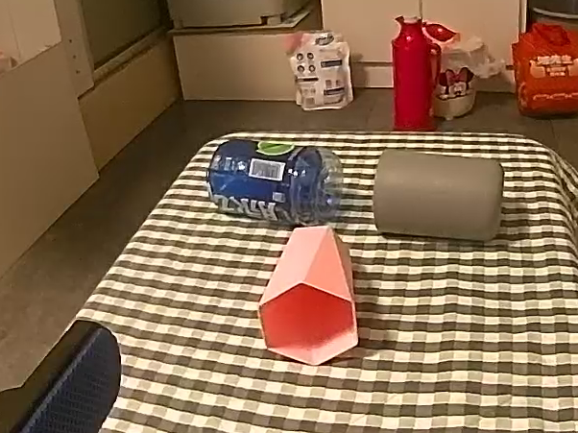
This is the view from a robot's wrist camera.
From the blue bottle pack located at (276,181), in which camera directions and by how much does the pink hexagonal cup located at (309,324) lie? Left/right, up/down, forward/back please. 4.1 centimeters to the right, 8.8 centimeters down, 12.8 centimeters back
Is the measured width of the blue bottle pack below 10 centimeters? Yes
